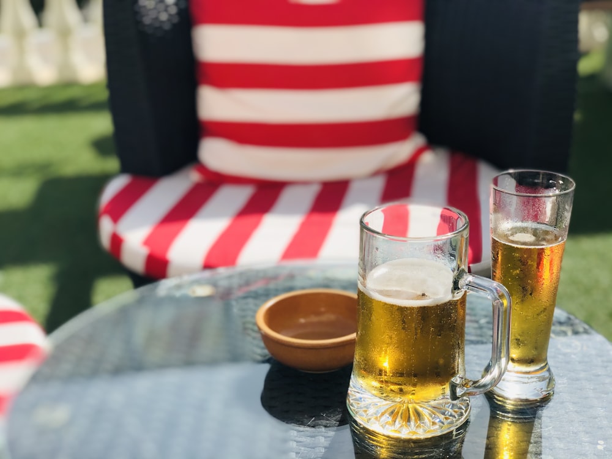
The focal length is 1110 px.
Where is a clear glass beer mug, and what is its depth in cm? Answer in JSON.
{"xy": [418, 323], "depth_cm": 73.7}
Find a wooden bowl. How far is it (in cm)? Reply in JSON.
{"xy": [310, 328], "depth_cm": 88.5}
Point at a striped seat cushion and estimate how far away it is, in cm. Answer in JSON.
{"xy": [276, 215], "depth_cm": 128.7}
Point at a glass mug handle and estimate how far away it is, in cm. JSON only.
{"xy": [498, 338], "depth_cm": 74.8}
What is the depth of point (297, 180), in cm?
140.9
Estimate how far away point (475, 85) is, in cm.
142.1
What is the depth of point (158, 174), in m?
1.428
